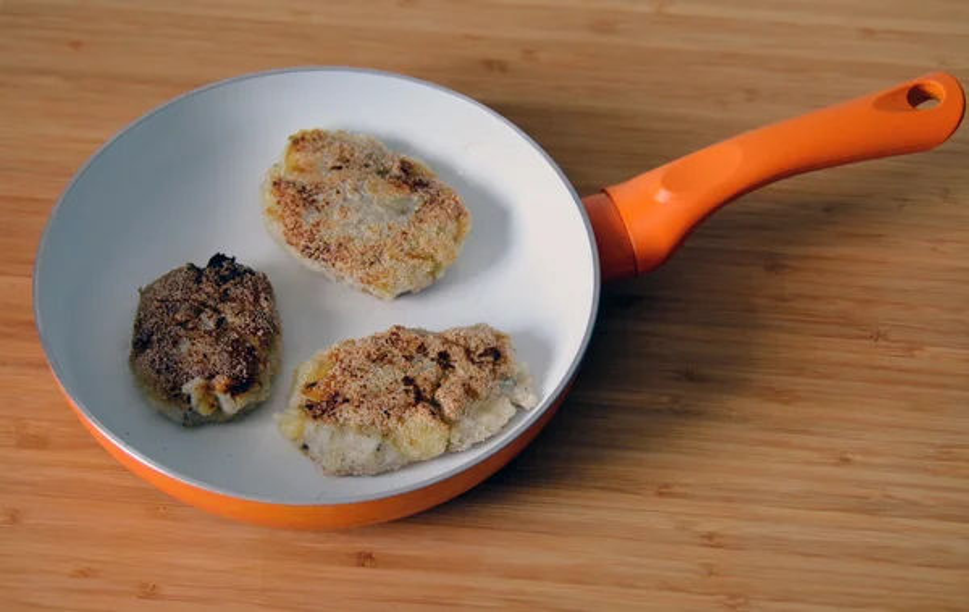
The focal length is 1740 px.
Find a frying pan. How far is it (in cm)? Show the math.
Pixel: (493, 275)
Endpoints: (41, 339), (952, 133)
Apparent span = √((952 − 41)² + (339 − 133)²) = 934 px
True span ≈ 43.2 cm
Depth = focal length × true span ÷ apparent span = 1740 × 43.2 ÷ 934 = 80.5 cm
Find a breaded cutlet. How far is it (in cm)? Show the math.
Pixel: (402, 398)
Endpoints: (280, 423), (525, 372)
Apparent span = √((525 − 280)² + (423 − 372)²) = 250 px
True span ≈ 10.7 cm
Depth = focal length × true span ÷ apparent span = 1740 × 10.7 ÷ 250 = 74.5 cm
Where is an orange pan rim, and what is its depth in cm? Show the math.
Pixel: (333, 503)
Endpoints: (42, 338), (595, 309)
Apparent span = √((595 − 42)² + (338 − 309)²) = 554 px
True span ≈ 22.3 cm
Depth = focal length × true span ÷ apparent span = 1740 × 22.3 ÷ 554 = 70.0 cm
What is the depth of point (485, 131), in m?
0.853
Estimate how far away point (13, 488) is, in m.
0.743
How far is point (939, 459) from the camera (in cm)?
77.3
